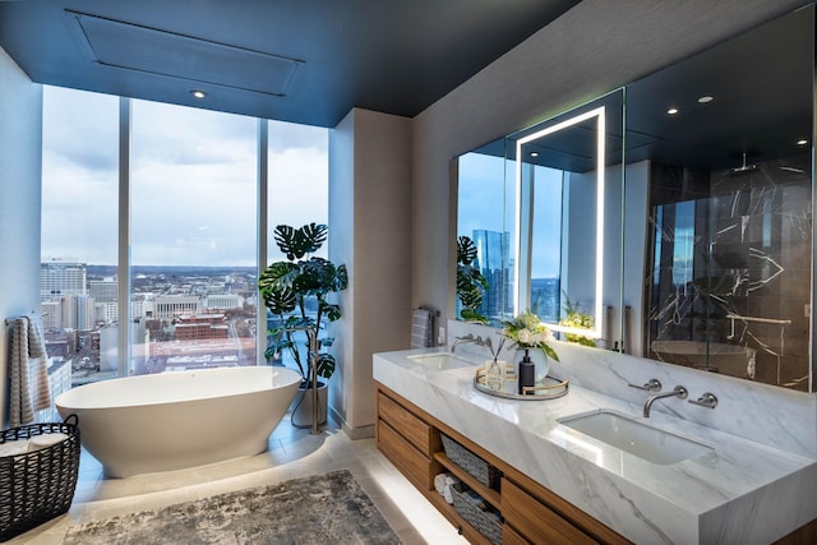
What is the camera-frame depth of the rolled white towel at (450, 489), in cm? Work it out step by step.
Opposite edges: (452, 476), (446, 501)
Real size parallel to the image plane ≈ 13.8 cm
Size in the image = √((452 - 446)² + (501 - 476)²) = 26 px
Focal length ≈ 420 px
Depth = focal length × real size / size in the image = 420 × 13.8 / 26 = 222.9 cm
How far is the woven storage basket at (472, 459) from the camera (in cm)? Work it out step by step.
Opposite edges: (441, 441), (498, 483)
Real size parallel to the image plane ≈ 34.6 cm
Size in the image = √((498 - 441)² + (483 - 441)²) = 71 px
Depth = focal length × real size / size in the image = 420 × 34.6 / 71 = 204.7 cm
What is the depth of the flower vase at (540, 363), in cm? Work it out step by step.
Opposite edges: (533, 348), (541, 382)
Real size parallel to the image plane ≈ 17.5 cm
Size in the image = √((541 - 533)² + (382 - 348)²) = 35 px
Depth = focal length × real size / size in the image = 420 × 17.5 / 35 = 210.0 cm
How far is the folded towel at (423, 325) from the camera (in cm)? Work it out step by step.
Opposite edges: (422, 307), (422, 348)
Real size parallel to the image plane ≈ 33.4 cm
Size in the image = 348 - 307 = 41 px
Depth = focal length × real size / size in the image = 420 × 33.4 / 41 = 342.1 cm
